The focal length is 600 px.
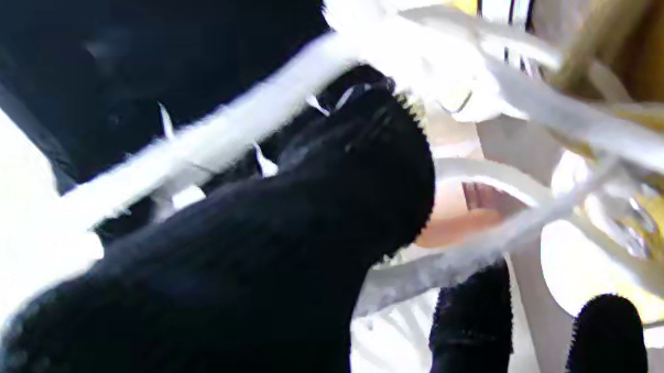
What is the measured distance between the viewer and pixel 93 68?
0.161 meters

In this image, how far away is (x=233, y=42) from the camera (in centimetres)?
18.3

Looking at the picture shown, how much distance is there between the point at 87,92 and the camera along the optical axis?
15.8cm

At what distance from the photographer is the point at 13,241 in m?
0.628

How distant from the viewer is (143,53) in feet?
0.561

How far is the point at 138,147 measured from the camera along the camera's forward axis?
166 millimetres
